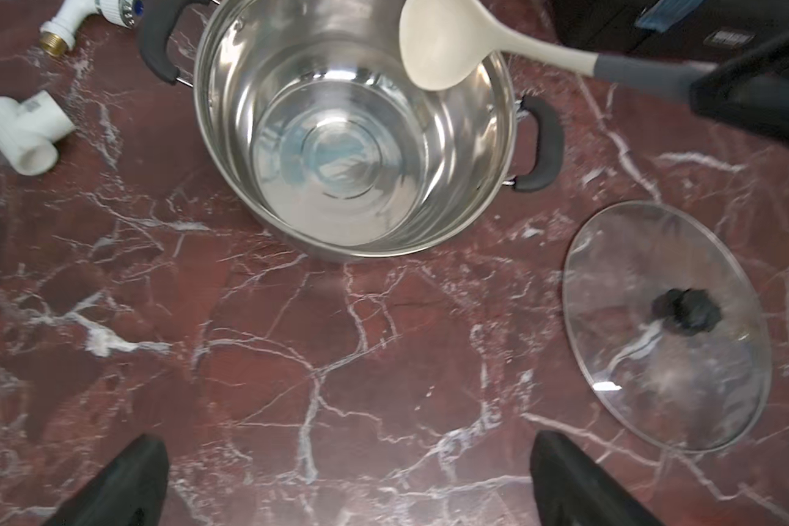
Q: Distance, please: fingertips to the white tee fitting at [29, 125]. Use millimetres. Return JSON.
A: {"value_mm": 399}
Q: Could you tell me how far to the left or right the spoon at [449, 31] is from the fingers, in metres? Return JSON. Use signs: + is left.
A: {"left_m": -0.081}
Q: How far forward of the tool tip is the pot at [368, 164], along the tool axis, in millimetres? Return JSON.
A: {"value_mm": 354}
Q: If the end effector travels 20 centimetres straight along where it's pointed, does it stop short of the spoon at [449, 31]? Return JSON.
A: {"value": true}
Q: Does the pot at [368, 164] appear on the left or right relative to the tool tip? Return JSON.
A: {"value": "right"}
